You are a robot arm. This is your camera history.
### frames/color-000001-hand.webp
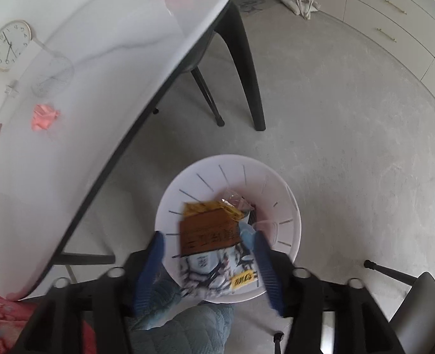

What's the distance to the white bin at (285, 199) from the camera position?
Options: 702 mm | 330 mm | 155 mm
330 mm
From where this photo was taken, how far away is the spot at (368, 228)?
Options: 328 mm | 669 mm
669 mm
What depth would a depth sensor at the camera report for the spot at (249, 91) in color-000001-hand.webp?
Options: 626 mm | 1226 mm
626 mm
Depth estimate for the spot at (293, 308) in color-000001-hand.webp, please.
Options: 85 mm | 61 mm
61 mm
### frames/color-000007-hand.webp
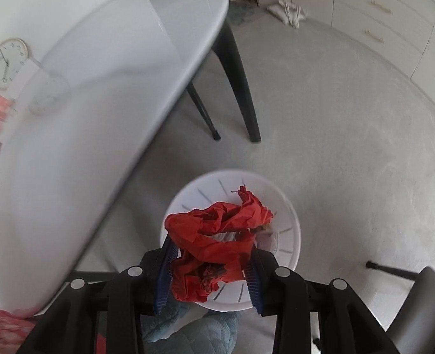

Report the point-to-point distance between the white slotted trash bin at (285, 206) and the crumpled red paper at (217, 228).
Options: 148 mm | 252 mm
252 mm
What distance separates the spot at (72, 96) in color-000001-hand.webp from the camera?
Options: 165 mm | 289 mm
165 mm
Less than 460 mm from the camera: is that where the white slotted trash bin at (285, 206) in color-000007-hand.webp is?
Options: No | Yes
Yes
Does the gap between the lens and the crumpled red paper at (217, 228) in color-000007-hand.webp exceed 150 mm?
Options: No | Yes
No
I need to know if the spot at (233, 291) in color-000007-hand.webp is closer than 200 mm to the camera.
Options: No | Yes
No
